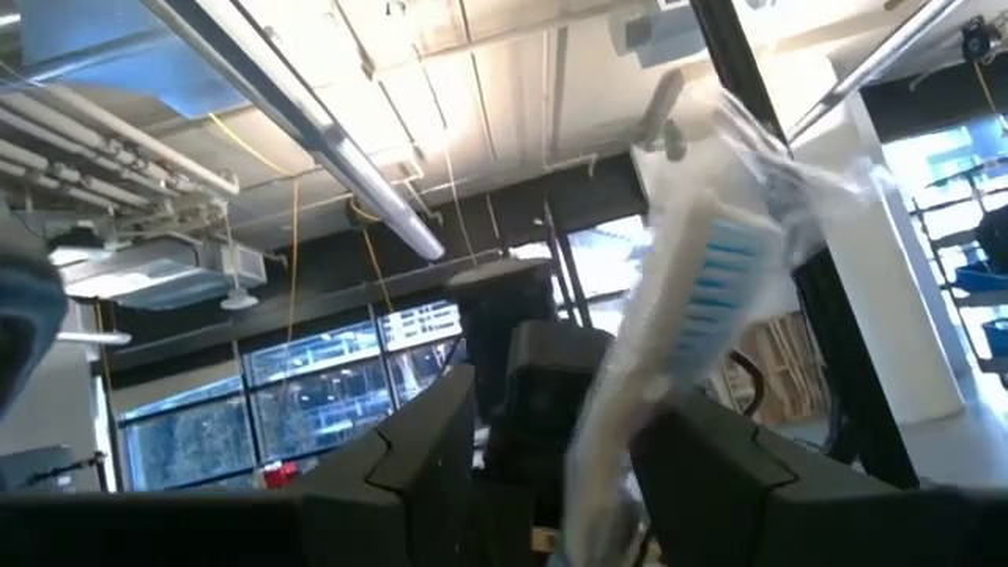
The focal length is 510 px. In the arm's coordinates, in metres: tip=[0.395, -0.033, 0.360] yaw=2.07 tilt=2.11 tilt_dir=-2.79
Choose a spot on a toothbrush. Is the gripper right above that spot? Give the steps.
Toothbrush: pixel (718, 243)
Where the gripper would land: (595, 540)
Offset right in the picture ≈ 0.023 m
Offset up in the picture ≈ -0.042 m (as if seen from straight overhead; perspective puts the point's pixel above the landing spot)
Picture right, in the arm's axes = (cos(yaw), sin(yaw)) = (cos(2.07), sin(2.07)) = (-0.479, 0.878)
Picture up, in the arm's axes = (-sin(yaw), cos(yaw)) = (-0.878, -0.479)
Move = offset right × picture right + offset up × picture up = 0.023 × (-0.479, 0.878) + (-0.042) × (-0.878, -0.479) = (0.026, 0.040) m
Target = tip + move = (0.395, -0.033) + (0.026, 0.040) = (0.421, 0.007) m
Length of the move = √(0.026² + 0.040²) = 0.048 m
Lined up (within 0.02 m)? 0.048 ≥ 0.02, so no
